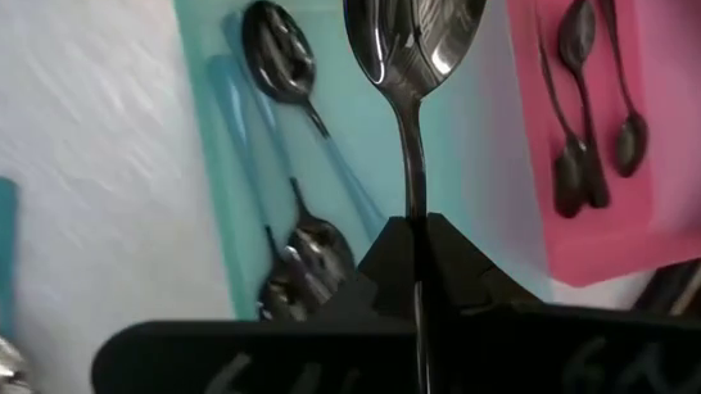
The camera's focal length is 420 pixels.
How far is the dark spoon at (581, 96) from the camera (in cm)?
35.6
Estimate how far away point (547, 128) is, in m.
0.34
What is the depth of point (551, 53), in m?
0.34
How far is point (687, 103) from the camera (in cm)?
34.8
